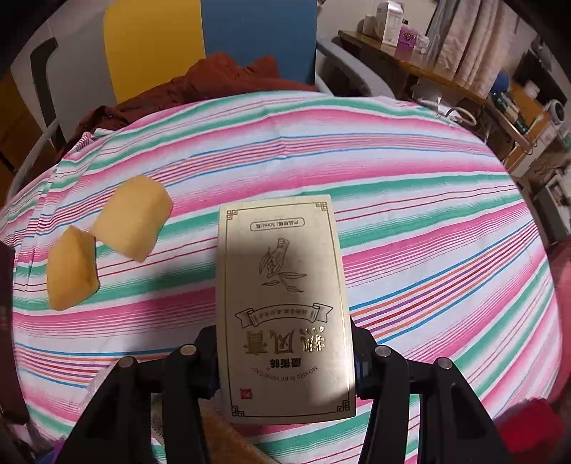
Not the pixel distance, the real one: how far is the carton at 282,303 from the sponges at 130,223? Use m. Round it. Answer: 0.16 m.
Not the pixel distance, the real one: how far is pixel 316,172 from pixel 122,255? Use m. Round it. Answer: 0.21 m.
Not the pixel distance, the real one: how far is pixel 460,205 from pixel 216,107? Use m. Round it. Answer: 0.36 m.
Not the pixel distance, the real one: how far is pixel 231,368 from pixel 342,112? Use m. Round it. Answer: 0.32 m.
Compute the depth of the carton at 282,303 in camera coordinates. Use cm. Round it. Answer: 8 cm.
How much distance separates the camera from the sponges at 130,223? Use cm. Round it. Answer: 16 cm.
